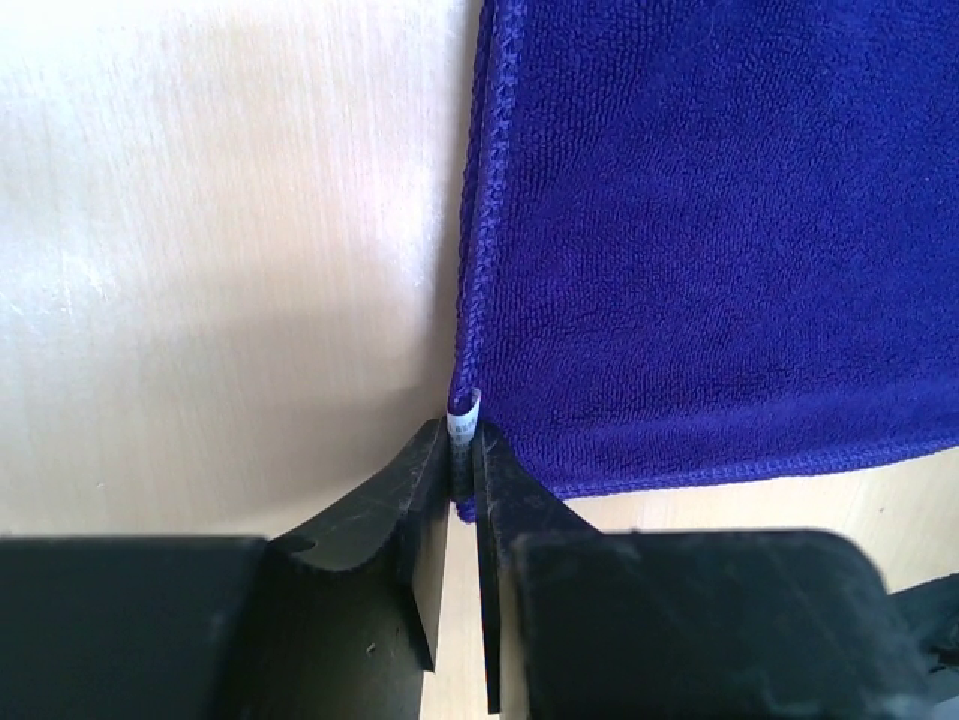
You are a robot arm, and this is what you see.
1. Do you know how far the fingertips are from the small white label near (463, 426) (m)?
0.012 m
